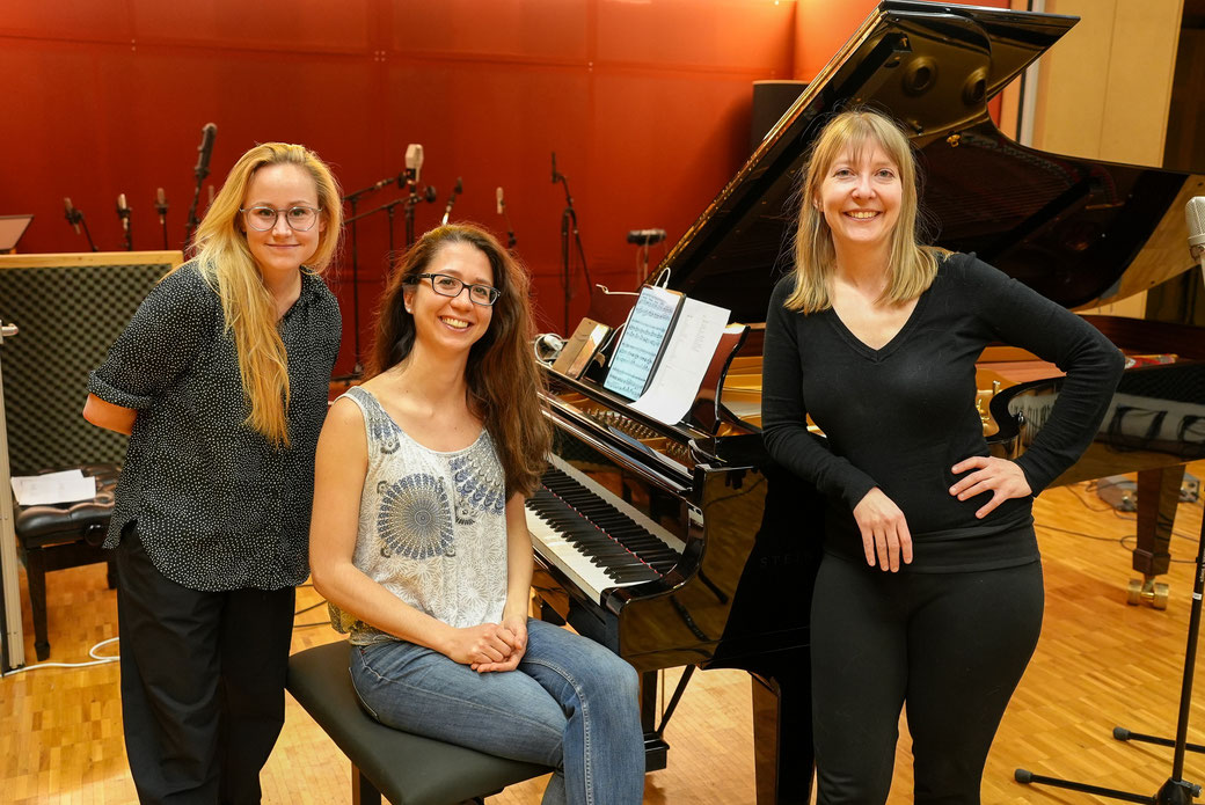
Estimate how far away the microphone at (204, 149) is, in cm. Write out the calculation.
Edges: (211, 123), (199, 182)
Physical size parallel to the image plane ≈ 30.9 cm
Apparent size = √((211 − 199)² + (182 − 123)²) = 60 px
Focal length ≈ 1030 px
Depth = focal length × physical size / apparent size = 1030 × 30.9 / 60 = 530.5 cm
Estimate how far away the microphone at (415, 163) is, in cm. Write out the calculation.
Edges: (420, 143), (412, 182)
Physical size parallel to the image plane ≈ 22.6 cm
Apparent size = √((420 − 412)² + (182 − 143)²) = 40 px
Depth = focal length × physical size / apparent size = 1030 × 22.6 / 40 = 582.0 cm
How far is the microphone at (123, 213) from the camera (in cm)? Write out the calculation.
Edges: (118, 195), (129, 227)
Physical size parallel to the image plane ≈ 20.1 cm
Apparent size = √((129 − 118)² + (227 − 195)²) = 34 px
Depth = focal length × physical size / apparent size = 1030 × 20.1 / 34 = 608.9 cm
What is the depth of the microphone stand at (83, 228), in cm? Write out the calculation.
Edges: (64, 206), (97, 249)
Physical size parallel to the image plane ≈ 30.1 cm
Apparent size = √((97 − 64)² + (249 − 206)²) = 54 px
Depth = focal length × physical size / apparent size = 1030 × 30.1 / 54 = 574.1 cm
